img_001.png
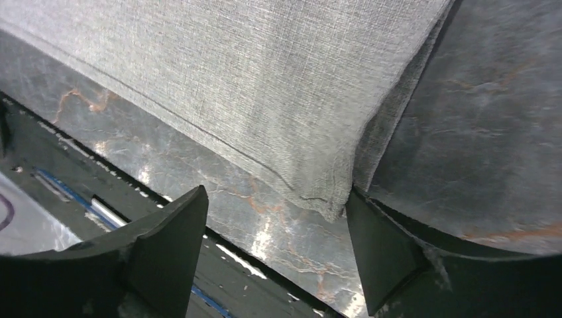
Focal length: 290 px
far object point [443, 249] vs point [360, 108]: Point [360, 108].
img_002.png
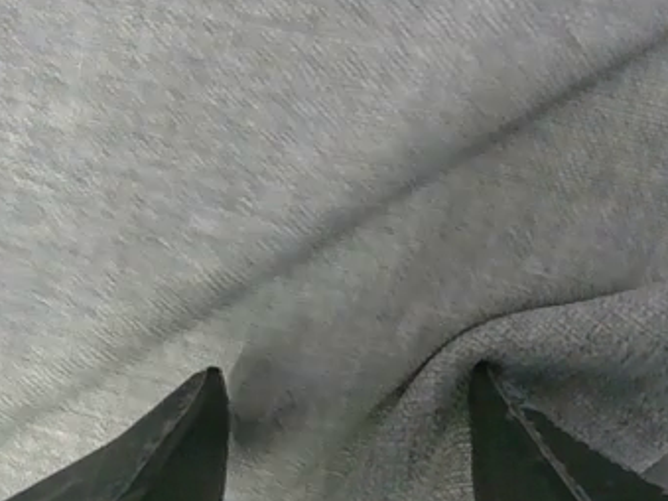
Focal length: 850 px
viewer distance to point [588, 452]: 4.0in.
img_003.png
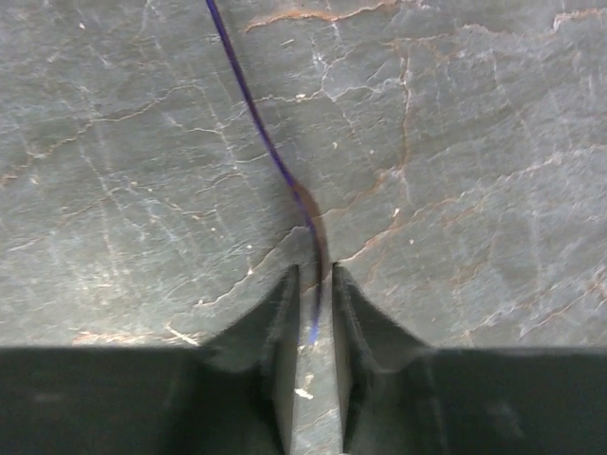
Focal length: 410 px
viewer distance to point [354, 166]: 6.4in.
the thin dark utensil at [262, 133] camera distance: 6.1in.
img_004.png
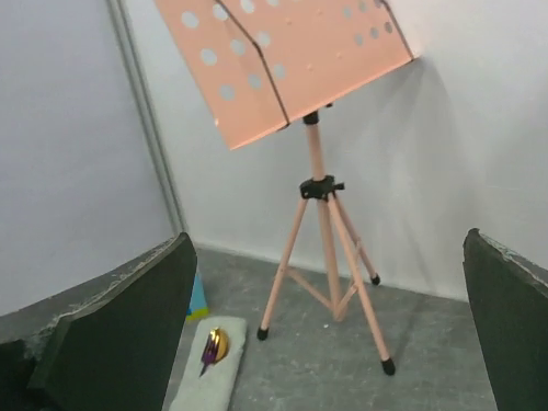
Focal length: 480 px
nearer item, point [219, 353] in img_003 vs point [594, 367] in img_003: Point [594, 367] in img_003.
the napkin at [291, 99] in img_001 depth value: 6.1in.
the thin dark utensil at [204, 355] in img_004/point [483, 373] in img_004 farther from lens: The thin dark utensil at [204, 355] in img_004.
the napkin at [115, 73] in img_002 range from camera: 6.2in.
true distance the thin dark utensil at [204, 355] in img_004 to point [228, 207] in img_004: 16.0in.
